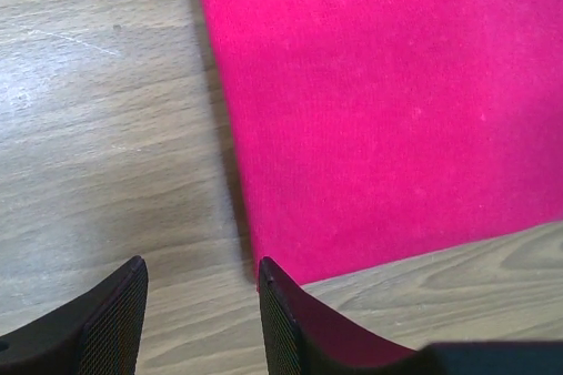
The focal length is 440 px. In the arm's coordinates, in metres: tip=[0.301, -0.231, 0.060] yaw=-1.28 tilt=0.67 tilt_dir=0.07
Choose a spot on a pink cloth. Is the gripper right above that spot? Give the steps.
Pink cloth: at (396, 71)
Spot straight below the gripper: (186, 233)
Offset right in the image ≈ 0.089 m
Offset up in the image ≈ 0.068 m
Image right, in the arm's axes = (cos(yaw), sin(yaw)) = (cos(-1.28), sin(-1.28)) = (0.287, -0.958)
Image up, in the arm's axes = (-sin(yaw), cos(yaw)) = (0.958, 0.287)
Move = offset right × image right + offset up × image up = 0.089 × (0.287, -0.958) + 0.068 × (0.958, 0.287) = (0.091, -0.066) m
Target = tip + move = (0.301, -0.231) + (0.091, -0.066) = (0.392, -0.297) m
Length of the move = √(0.091² + (-0.066)²) = 0.112 m
Lined up (within 0.02 m)? 0.112 ≥ 0.02, so no
